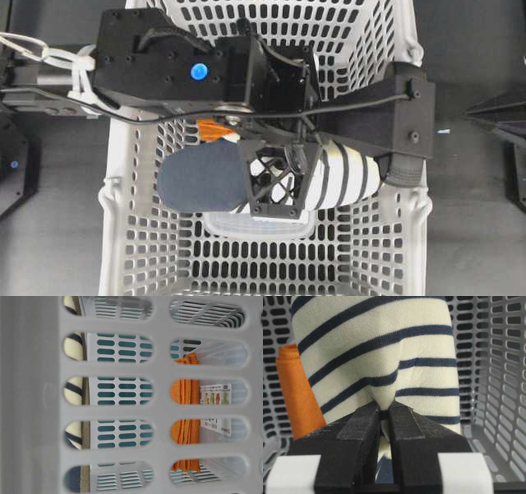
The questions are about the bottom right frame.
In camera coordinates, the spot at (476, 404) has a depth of 42 cm.
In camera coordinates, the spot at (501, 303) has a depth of 31 cm.
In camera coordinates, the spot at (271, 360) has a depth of 38 cm.
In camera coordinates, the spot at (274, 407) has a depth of 41 cm.
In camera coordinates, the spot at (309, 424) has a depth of 33 cm.
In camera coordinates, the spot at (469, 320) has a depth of 36 cm.
